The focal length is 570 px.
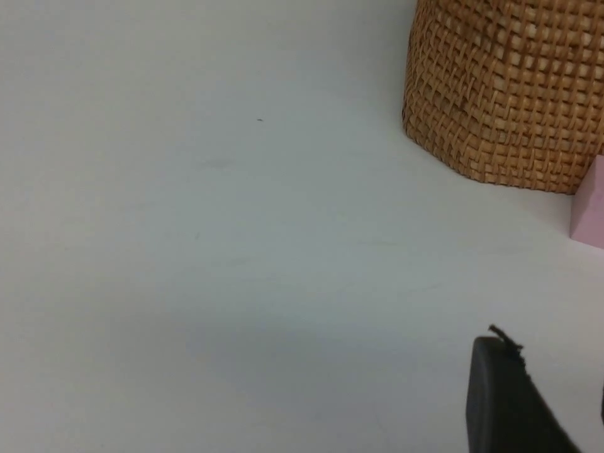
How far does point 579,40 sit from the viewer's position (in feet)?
0.845

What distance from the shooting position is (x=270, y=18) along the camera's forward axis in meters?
0.449

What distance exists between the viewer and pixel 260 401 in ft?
0.721

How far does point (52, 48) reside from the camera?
1.288ft

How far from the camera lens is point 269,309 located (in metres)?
0.252

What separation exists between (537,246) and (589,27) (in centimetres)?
10.8

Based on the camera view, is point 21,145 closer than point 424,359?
No

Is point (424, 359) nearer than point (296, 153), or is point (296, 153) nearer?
point (424, 359)

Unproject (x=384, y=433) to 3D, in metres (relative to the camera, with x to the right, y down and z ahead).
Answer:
(0.031, 0.078, 0.213)

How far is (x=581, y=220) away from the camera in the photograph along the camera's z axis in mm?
287

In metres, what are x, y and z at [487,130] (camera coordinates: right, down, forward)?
(0.098, -0.051, 0.296)

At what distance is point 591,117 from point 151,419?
0.813ft

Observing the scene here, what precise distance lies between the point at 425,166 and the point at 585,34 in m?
0.109

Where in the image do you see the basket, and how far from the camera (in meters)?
[563, 94], 0.275 meters

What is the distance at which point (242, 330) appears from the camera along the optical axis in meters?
0.243

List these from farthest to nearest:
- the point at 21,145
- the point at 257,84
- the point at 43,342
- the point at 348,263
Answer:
1. the point at 257,84
2. the point at 21,145
3. the point at 348,263
4. the point at 43,342

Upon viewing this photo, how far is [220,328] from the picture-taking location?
0.243 m

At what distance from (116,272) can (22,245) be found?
0.046 meters
